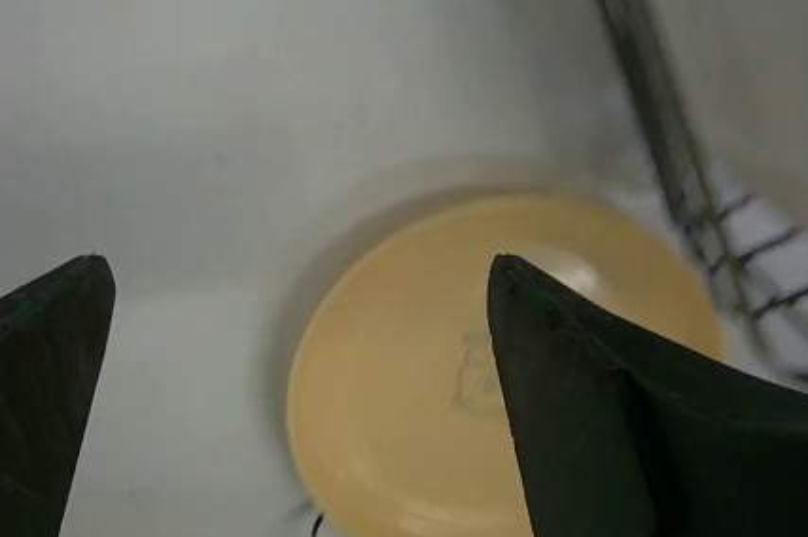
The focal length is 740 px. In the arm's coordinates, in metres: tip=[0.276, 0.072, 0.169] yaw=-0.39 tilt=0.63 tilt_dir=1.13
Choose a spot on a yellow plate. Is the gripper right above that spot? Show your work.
Yellow plate: at (400, 439)
Spot straight below the gripper: (298, 124)
Error right in the image ≈ 0.045 m
Error up in the image ≈ -0.155 m
Image right, in the arm's axes = (cos(yaw), sin(yaw)) = (cos(-0.39), sin(-0.39)) = (0.925, -0.380)
Image up, in the arm's axes = (-sin(yaw), cos(yaw)) = (0.380, 0.925)
Move = error right × image right + error up × image up = 0.045 × (0.925, -0.380) + (-0.155) × (0.380, 0.925) = (-0.017, -0.160) m
New position = tip + move = (0.276, 0.072) + (-0.017, -0.160) = (0.259, -0.088) m
Length of the move = √((-0.017)² + (-0.160)²) = 0.161 m
Lined up (within 0.02 m)? 0.161 ≥ 0.02, so no
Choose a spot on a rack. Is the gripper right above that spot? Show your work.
Rack: at (782, 312)
Spot straight below the gripper: (298, 124)
Error right in the image ≈ 0.226 m
Error up in the image ≈ -0.093 m
Image right, in the arm's axes = (cos(yaw), sin(yaw)) = (cos(-0.39), sin(-0.39)) = (0.925, -0.380)
Image up, in the arm's axes = (-sin(yaw), cos(yaw)) = (0.380, 0.925)
Move = error right × image right + error up × image up = 0.226 × (0.925, -0.380) + (-0.093) × (0.380, 0.925) = (0.174, -0.172) m
New position = tip + move = (0.276, 0.072) + (0.174, -0.172) = (0.450, -0.100) m
Length of the move = √(0.174² + (-0.172)²) = 0.245 m
Lined up (within 0.02 m)? 0.245 ≥ 0.02, so no
